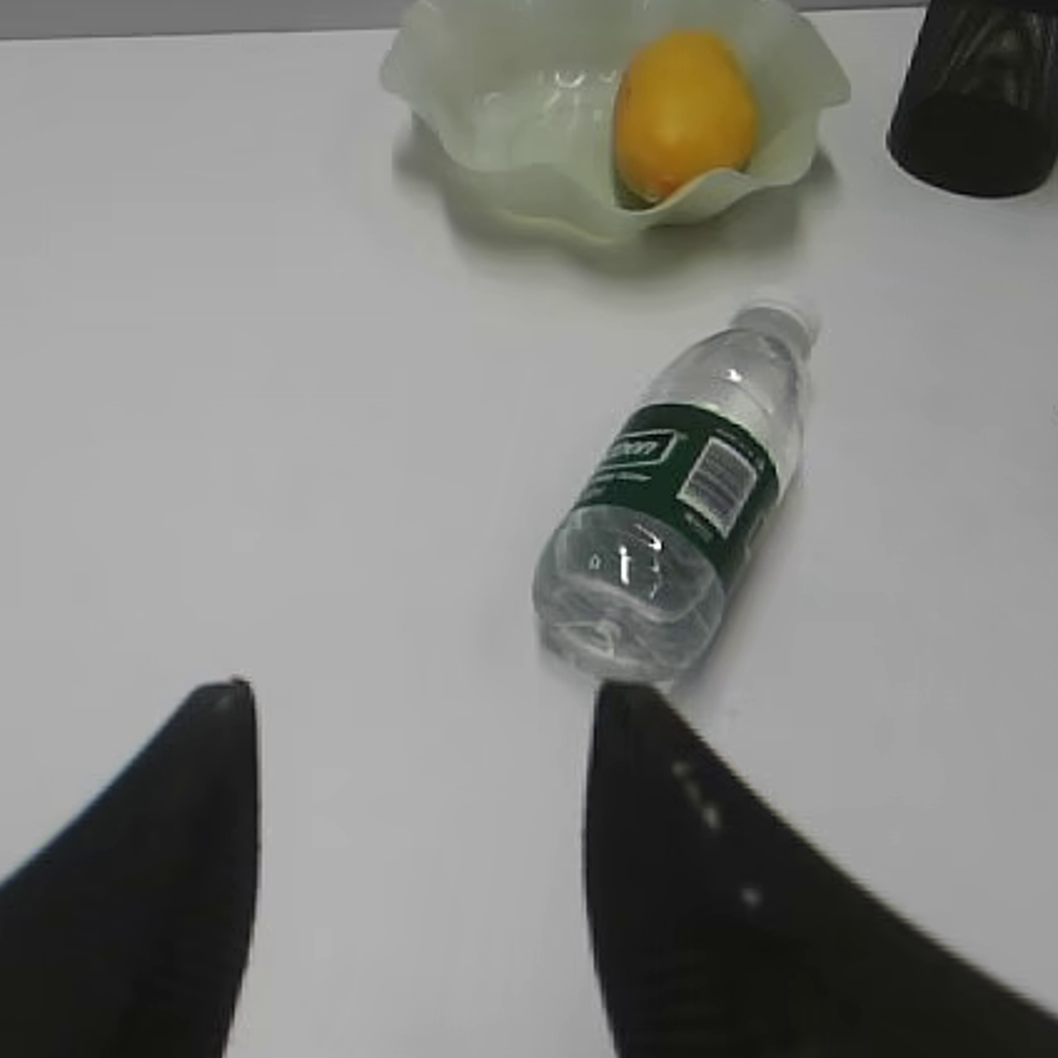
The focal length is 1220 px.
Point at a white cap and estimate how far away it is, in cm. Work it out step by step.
Pixel: (772, 315)
Endpoints: (750, 303), (817, 336)
Span in pixels = √((817 − 750)² + (336 − 303)²) = 75 px
Actual span ≈ 3.0 cm
Distance = focal length × actual span / span in pixels = 1220 × 3.0 / 75 = 48.8 cm
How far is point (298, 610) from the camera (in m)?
0.420
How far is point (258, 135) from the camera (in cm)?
62.5
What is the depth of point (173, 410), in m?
0.488
